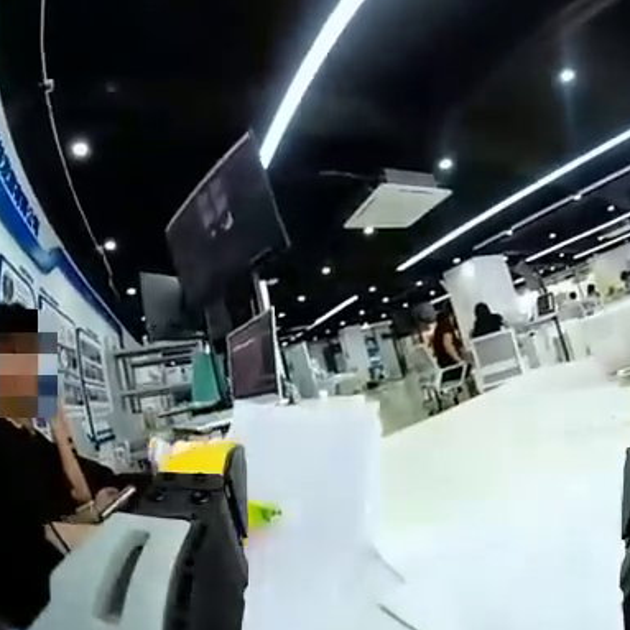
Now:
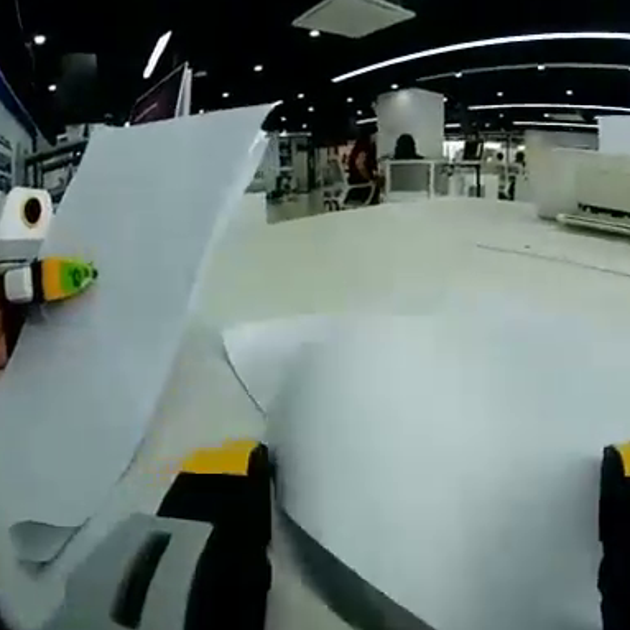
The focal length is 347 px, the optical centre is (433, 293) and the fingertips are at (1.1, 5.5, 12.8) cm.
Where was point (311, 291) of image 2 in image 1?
[436, 501]
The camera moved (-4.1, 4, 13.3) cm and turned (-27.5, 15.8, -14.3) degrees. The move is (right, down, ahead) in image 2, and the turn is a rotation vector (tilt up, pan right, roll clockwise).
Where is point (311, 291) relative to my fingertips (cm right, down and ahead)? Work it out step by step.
In image 1: (436, 501)
Lens distortion: too large to triangulate
Estimated depth: about 28.7 cm
Right of the camera: about -10.5 cm
Down from the camera: about -0.2 cm
From the fingertips = (right, down, depth) - fingertips = (-10.5, -0.2, 28.7) - (1.1, 5.5, 12.8) = (-11.6, -5.7, 15.9) cm
Between the fingers? no
